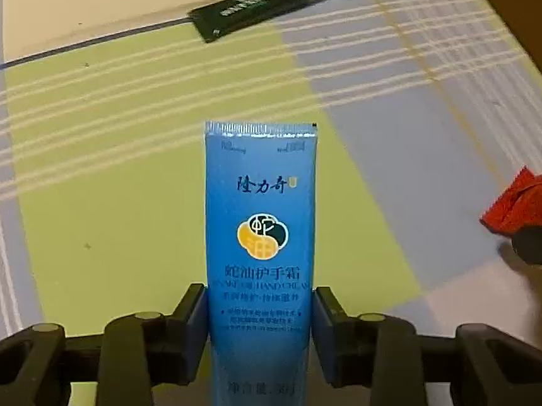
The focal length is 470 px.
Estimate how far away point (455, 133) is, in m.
0.227
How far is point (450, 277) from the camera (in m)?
0.192
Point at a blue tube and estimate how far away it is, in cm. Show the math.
Pixel: (259, 166)
Edges: (207, 272), (312, 275)
Size in pixels = sqrt((312 - 207)^2 + (275 - 272)^2) = 105 px
Physical size: about 3.0 cm
Depth = focal length * physical size / size in pixels = 470 * 3.0 / 105 = 13.4 cm
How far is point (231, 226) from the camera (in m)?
0.130
